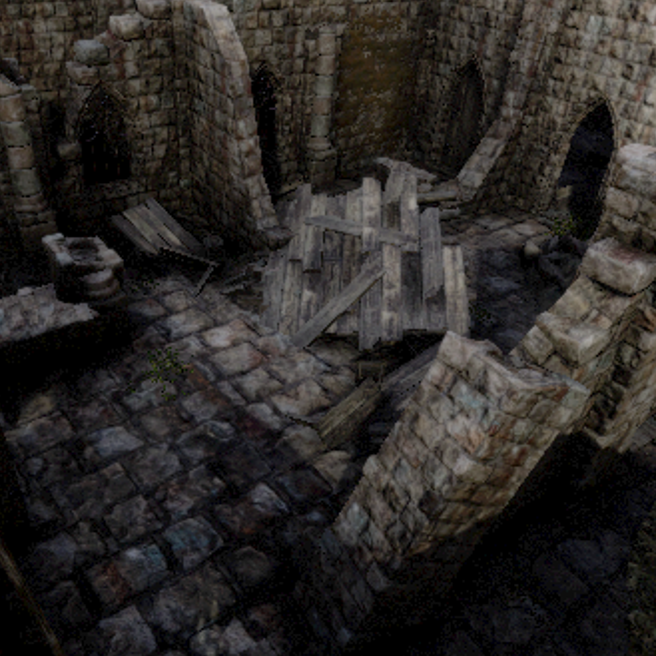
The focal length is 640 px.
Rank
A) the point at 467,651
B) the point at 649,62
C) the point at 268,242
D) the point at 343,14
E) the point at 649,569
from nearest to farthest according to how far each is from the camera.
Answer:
the point at 467,651
the point at 649,569
the point at 268,242
the point at 649,62
the point at 343,14

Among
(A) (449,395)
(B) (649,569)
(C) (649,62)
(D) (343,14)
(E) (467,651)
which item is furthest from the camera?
(D) (343,14)

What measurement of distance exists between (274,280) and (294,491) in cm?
668

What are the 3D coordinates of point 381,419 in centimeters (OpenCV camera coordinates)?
(104, 186, 1291)

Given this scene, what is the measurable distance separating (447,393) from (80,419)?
771cm

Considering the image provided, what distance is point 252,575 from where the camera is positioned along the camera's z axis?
9.87 meters

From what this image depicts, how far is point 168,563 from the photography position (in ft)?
32.4

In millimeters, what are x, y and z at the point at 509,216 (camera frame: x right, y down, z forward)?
(5955, -3685, 22127)

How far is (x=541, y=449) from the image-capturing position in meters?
8.43

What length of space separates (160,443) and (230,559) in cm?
297

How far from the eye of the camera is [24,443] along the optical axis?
38.4 ft

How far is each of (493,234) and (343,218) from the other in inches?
224

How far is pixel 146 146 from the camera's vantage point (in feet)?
61.5

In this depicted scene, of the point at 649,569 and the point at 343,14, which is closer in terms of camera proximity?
the point at 649,569

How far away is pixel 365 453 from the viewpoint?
1206 centimetres

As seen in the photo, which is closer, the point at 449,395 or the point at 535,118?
the point at 449,395

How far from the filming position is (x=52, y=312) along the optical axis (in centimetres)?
1291

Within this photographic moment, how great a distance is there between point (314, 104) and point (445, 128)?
229 inches

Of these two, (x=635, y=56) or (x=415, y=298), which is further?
(x=635, y=56)

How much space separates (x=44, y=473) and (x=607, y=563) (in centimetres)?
987

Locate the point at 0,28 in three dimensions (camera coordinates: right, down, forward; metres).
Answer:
(-9.57, -8.71, 18.15)

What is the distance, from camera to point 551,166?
21508mm

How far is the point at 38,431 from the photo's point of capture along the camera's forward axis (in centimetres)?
1197
